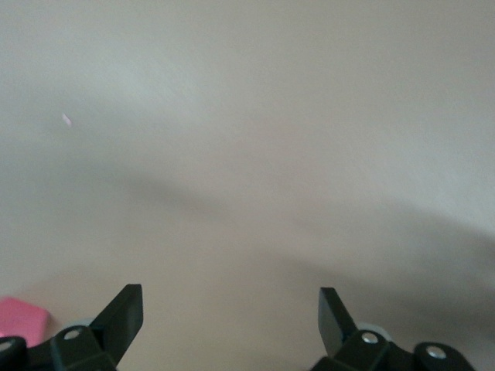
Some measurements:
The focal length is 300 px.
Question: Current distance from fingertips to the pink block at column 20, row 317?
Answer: ~363 mm.

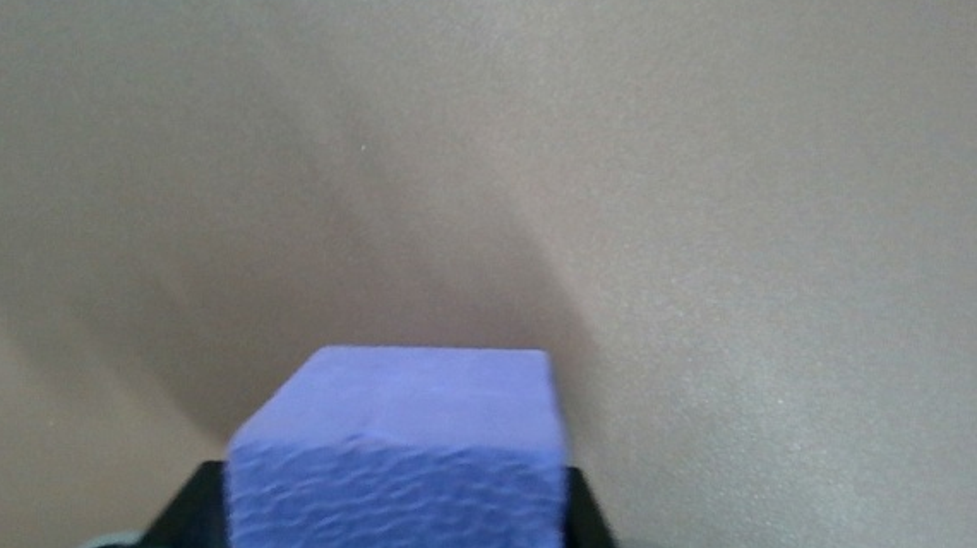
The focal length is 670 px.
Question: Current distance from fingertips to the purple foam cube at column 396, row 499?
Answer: ~56 mm.

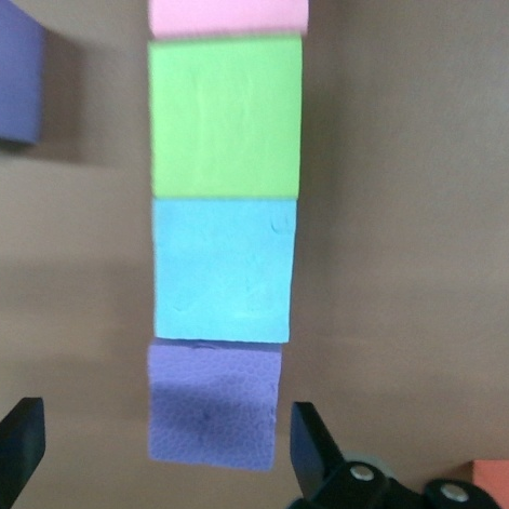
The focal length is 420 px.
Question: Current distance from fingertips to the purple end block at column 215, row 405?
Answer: ~27 mm.

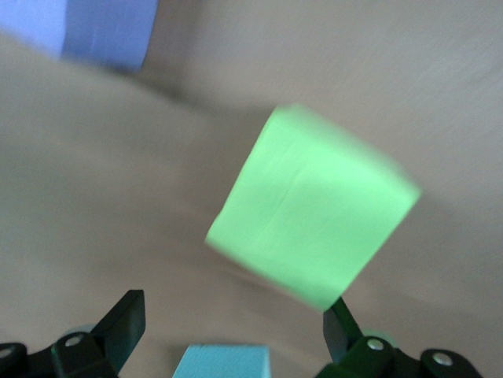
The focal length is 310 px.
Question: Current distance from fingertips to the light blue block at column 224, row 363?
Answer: ~64 mm.

